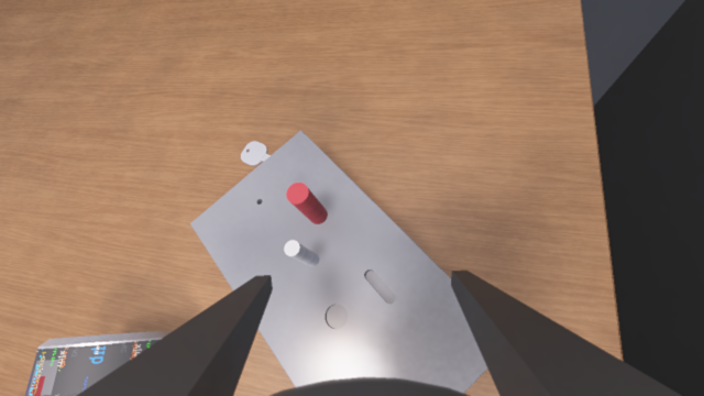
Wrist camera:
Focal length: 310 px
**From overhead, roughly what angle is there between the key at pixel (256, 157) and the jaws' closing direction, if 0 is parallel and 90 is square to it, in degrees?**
29°

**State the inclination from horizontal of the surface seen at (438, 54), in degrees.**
0°

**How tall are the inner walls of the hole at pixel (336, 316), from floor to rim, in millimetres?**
4mm

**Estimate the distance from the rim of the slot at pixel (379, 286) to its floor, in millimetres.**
7mm

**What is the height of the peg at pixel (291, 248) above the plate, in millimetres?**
39mm

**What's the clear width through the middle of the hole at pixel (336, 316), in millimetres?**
14mm

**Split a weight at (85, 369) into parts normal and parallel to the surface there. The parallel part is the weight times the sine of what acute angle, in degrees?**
23°

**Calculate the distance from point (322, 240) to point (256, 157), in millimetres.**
133mm

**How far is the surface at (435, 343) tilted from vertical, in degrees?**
90°

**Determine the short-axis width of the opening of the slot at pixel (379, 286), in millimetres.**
7mm

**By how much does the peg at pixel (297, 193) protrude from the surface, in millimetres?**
42mm

